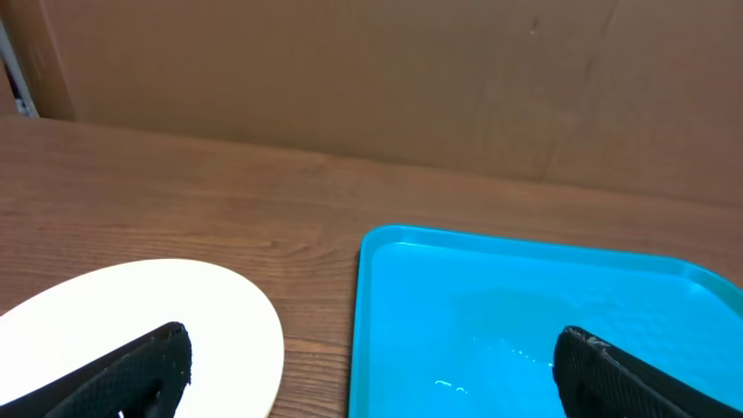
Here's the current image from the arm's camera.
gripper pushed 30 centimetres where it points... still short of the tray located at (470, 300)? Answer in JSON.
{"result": false}
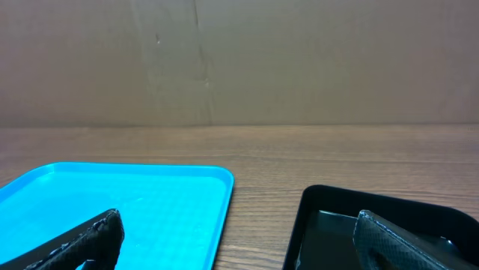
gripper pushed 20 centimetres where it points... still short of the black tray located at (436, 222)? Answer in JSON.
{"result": false}
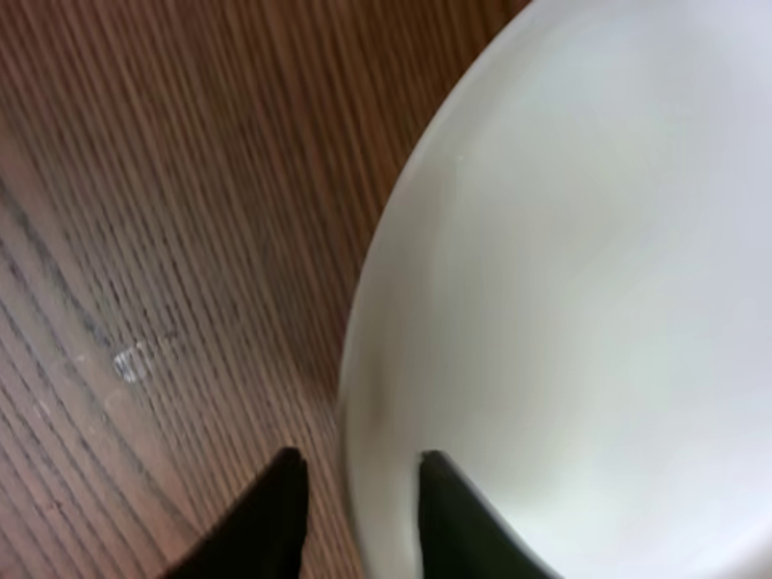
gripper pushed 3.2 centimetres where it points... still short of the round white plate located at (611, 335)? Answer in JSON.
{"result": true}
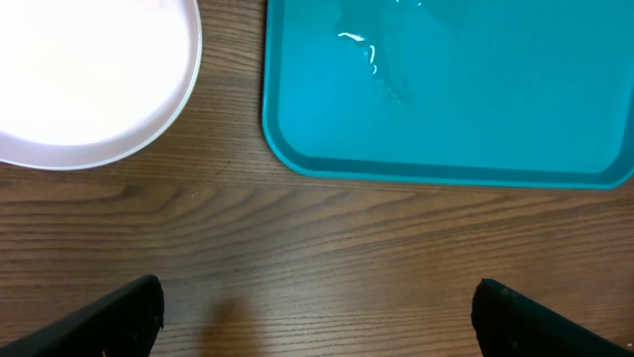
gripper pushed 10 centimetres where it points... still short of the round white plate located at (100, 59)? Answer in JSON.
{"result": true}
